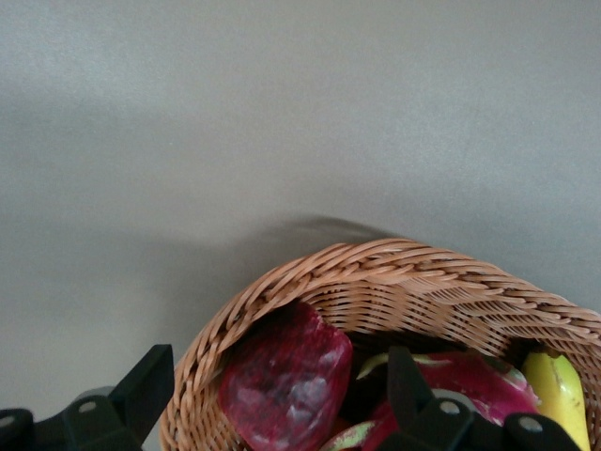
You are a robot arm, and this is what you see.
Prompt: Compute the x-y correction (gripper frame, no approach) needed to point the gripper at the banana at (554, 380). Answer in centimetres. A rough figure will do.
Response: right: 17 centimetres and down: 4 centimetres

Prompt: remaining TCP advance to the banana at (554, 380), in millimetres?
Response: about 58 millimetres

